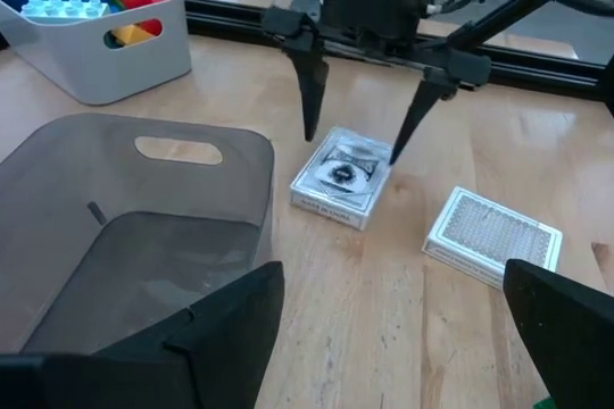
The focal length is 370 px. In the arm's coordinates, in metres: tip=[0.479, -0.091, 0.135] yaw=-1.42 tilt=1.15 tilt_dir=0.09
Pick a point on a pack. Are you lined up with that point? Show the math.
Pack: pixel (340, 180)
Spot straight below the gripper: below the picture
Error right in the picture ≈ -0.011 m
Error up in the picture ≈ 0.168 m
Picture right, in the arm's axes = (cos(yaw), sin(yaw)) = (cos(-1.42), sin(-1.42)) = (0.150, -0.989)
Picture up, in the arm's axes = (-sin(yaw), cos(yaw)) = (0.989, 0.150)
Move = error right × picture right + error up × picture up = -0.011 × (0.150, -0.989) + 0.168 × (0.989, 0.150) = (0.165, 0.036) m
Target = tip + move = (0.479, -0.091) + (0.165, 0.036) = (0.644, -0.055) m
Distance to move = √(0.165² + 0.036²) = 0.169 m
Lined up (within 0.02 m)? 0.169 ≥ 0.02, so no
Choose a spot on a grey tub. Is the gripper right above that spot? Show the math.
Grey tub: pixel (126, 250)
Spot straight below the gripper: below the picture
Error right in the picture ≈ -0.156 m
Error up in the picture ≈ 0.097 m
Picture right, in the arm's axes = (cos(yaw), sin(yaw)) = (cos(-1.42), sin(-1.42)) = (0.150, -0.989)
Picture up, in the arm's axes = (-sin(yaw), cos(yaw)) = (0.989, 0.150)
Move = error right × picture right + error up × picture up = -0.156 × (0.150, -0.989) + 0.097 × (0.989, 0.150) = (0.073, 0.169) m
Target = tip + move = (0.479, -0.091) + (0.073, 0.169) = (0.552, 0.078) m
Distance to move = √(0.073² + 0.169²) = 0.184 m
Lined up (within 0.02 m)? 0.184 ≥ 0.02, so no
